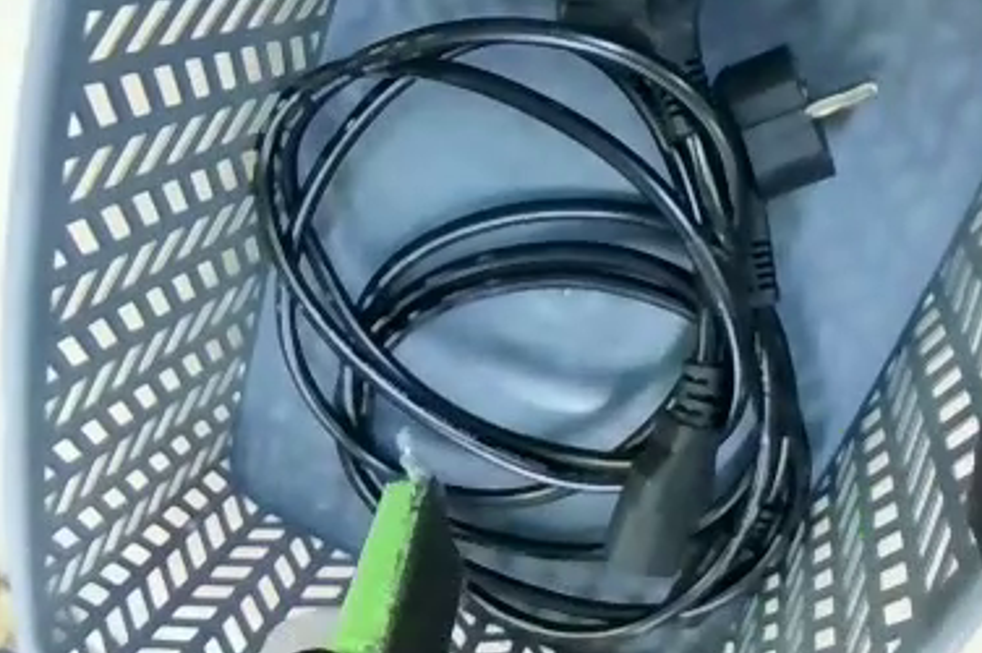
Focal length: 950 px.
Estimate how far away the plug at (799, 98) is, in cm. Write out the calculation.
Physical span ≈ 3.5 cm
Edge pixels: (777, 48), (832, 172)
Apparent span = sqrt((832 - 777)^2 + (172 - 48)^2) = 136 px
Depth = focal length * physical span / apparent span = 950 * 3.5 / 136 = 24.4 cm
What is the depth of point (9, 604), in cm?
210.7
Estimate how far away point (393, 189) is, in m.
0.30
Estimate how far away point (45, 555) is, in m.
0.25
